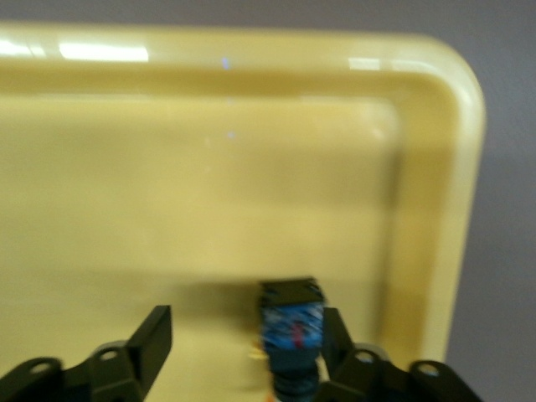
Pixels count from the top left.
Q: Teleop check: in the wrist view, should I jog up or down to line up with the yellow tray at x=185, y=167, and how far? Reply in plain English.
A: The gripper's vertical error to the yellow tray at x=185, y=167, expressed in its own frame, is 77 mm up.
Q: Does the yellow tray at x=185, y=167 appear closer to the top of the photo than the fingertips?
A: Yes.
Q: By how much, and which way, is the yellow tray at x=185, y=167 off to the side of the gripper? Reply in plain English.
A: Lining my fingers up with the yellow tray at x=185, y=167 takes a sideways move of 33 mm to the left.
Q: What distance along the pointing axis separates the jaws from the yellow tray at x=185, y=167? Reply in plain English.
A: Ignoring sideways offset, the yellow tray at x=185, y=167 is ahead of the fingertips along the gripper's axis by 13 mm.
